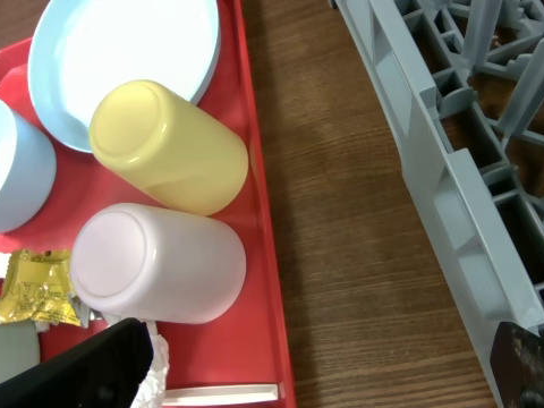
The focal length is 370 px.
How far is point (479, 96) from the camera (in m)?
0.240
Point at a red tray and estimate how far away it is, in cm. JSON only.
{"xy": [231, 350], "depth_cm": 24.1}
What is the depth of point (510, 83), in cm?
23.7
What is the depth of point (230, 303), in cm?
24.7
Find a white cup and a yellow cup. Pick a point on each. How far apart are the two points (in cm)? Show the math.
White cup: at (158, 256), depth ≈ 18.0 cm
Yellow cup: at (160, 142), depth ≈ 19.7 cm
Offset in the image plane ≈ 5.9 cm
Depth offset = 19.7 − 18.0 = 1.7 cm
Straight-line distance = √(offset in the image plane² + depth offset²) = √(5.9² + 1.7²) = 6.1 cm
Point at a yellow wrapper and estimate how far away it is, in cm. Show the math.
Pixel: (37, 294)
Opposite edges: (28, 318), (29, 250)
Span in pixels = √((29 − 28)² + (318 − 250)²) = 68 px
Physical span ≈ 4.5 cm
Depth = focal length × physical span / span in pixels = 370 × 4.5 / 68 = 24.5 cm
